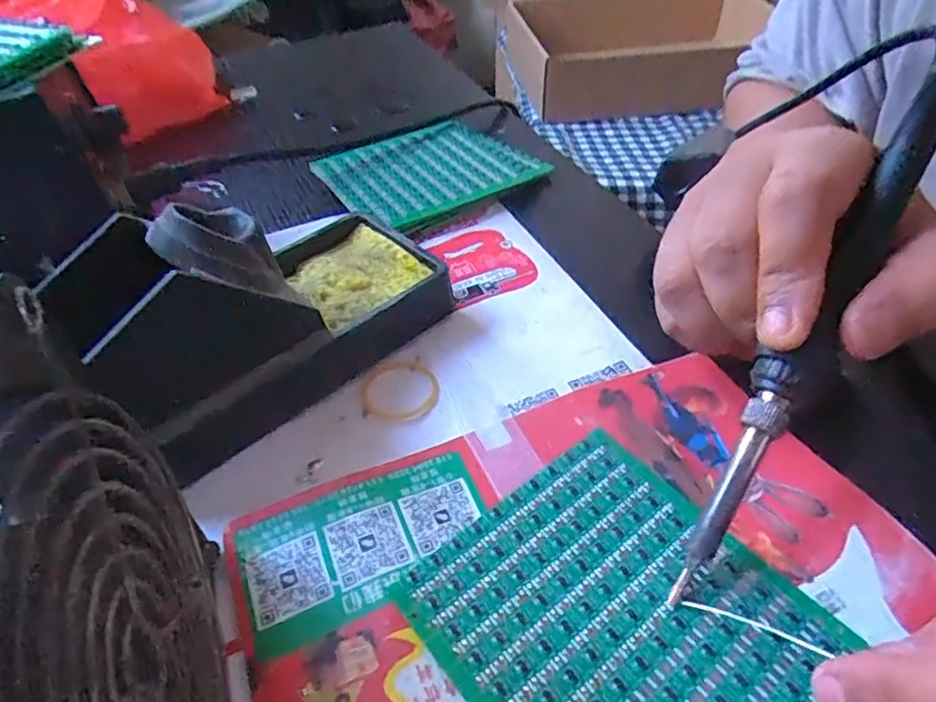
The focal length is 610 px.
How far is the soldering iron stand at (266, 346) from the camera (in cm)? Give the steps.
Edge pixels: (95, 391), (360, 214)
Physical span ≈ 12.6 cm
Apparent span = √((360 − 95)² + (391 − 214)²) = 319 px
Depth = focal length × physical span / apparent span = 610 × 12.6 / 319 = 24.1 cm
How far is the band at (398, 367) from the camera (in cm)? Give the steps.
Edge pixels: (359, 390), (440, 390)
Physical span ≈ 3.3 cm
Apparent span = 440 − 359 = 81 px
Depth = focal length × physical span / apparent span = 610 × 3.3 / 81 = 24.9 cm
